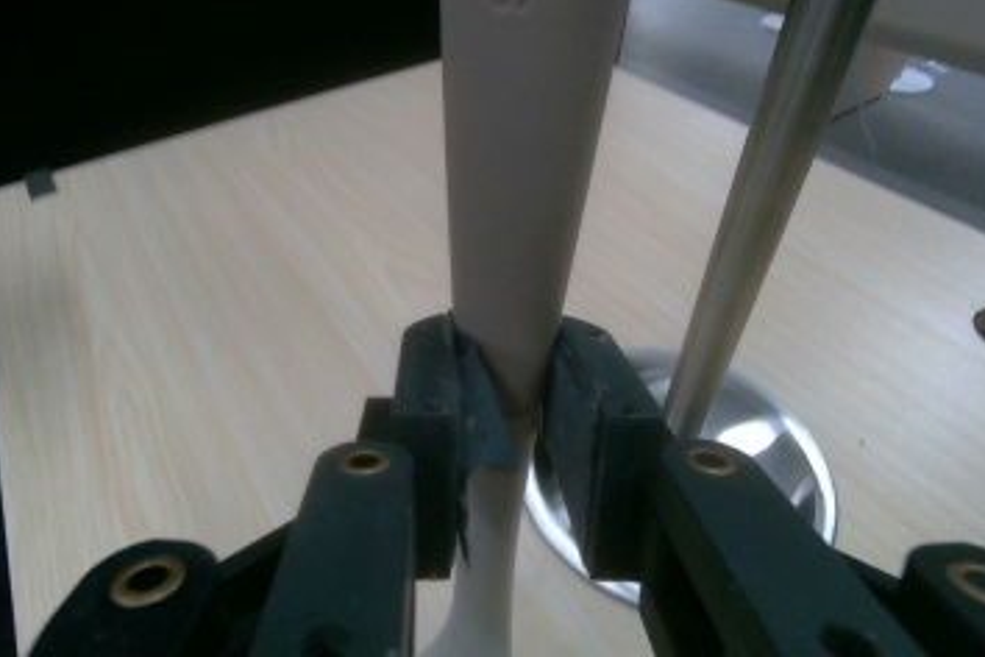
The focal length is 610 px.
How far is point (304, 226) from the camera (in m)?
0.44
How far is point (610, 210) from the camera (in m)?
0.43
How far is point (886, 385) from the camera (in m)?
0.32
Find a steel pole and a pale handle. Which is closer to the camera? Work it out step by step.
Steel pole: at (769, 199), depth ≈ 17.7 cm
Pale handle: at (524, 199), depth ≈ 7.4 cm
Depths: 7.4 < 17.7
Closer: pale handle
